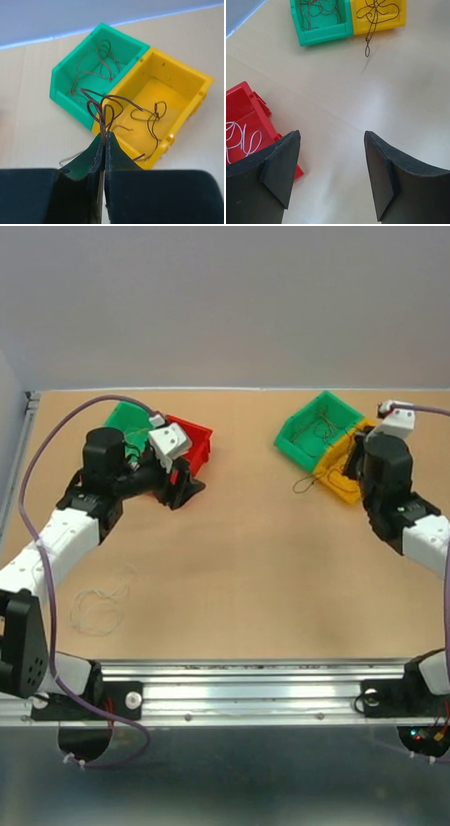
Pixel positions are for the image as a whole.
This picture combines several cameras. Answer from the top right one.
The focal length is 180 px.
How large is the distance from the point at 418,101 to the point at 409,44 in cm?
15.0

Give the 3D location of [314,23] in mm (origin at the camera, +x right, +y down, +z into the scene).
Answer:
(-58, -220, 458)

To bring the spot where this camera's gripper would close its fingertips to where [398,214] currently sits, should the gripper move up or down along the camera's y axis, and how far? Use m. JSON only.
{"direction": "down", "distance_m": 0.022}

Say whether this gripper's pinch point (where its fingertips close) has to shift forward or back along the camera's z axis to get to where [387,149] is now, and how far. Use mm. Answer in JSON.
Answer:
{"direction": "back", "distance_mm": 49}

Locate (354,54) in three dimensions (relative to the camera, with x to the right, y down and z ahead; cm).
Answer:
(3.8, -13.2, 41.9)

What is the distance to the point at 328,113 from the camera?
0.363m

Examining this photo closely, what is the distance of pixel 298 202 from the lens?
0.988 feet

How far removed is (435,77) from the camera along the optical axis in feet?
1.257

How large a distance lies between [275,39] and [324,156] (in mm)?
314

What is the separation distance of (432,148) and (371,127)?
113 millimetres

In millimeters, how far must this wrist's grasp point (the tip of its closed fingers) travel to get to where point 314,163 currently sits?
195

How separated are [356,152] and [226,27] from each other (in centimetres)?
45.1

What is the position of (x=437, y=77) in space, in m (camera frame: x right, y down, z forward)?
(0.209, -0.072, 0.383)

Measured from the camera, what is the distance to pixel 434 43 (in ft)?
1.377

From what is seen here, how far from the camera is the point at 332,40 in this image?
1.437 feet

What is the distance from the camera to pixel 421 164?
7.9cm

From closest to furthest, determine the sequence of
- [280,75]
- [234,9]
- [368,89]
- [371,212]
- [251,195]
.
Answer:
[251,195] < [371,212] < [368,89] < [280,75] < [234,9]

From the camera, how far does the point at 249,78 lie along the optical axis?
0.408 m

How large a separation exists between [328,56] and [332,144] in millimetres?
205

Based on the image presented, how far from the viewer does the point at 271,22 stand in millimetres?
476

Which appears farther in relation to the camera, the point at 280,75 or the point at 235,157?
the point at 280,75

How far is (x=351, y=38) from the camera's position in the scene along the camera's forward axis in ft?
1.436

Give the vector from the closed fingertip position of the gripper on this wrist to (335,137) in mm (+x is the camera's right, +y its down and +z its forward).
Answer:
(1, 30, 193)

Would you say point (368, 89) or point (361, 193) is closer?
point (361, 193)

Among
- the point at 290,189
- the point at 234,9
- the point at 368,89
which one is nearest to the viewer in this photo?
the point at 290,189

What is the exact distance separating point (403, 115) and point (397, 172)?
0.304 meters
